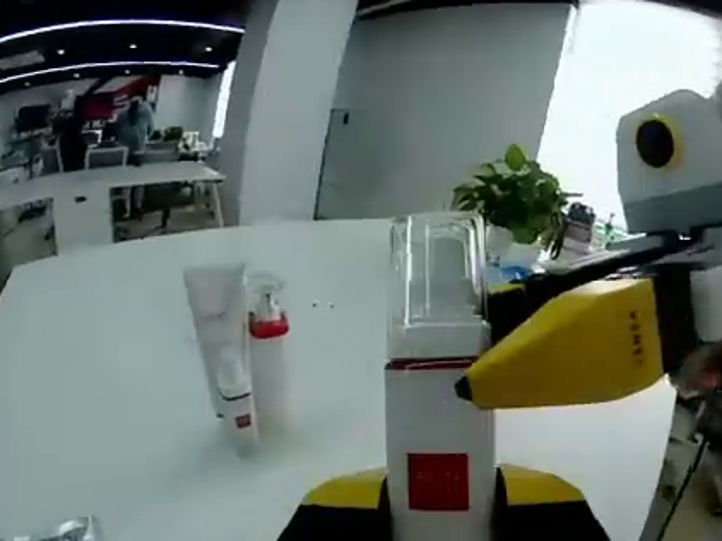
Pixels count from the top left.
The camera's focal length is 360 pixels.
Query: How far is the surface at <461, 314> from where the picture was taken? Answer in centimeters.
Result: 8.7 centimeters.
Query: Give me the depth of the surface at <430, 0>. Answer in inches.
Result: 96.8 inches.
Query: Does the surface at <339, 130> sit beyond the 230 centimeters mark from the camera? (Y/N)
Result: Y.
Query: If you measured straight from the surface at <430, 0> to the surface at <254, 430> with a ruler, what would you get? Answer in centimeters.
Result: 333.2 centimeters.
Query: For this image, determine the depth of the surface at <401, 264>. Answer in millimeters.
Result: 96 millimeters.
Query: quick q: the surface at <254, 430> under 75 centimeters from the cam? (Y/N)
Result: Y.
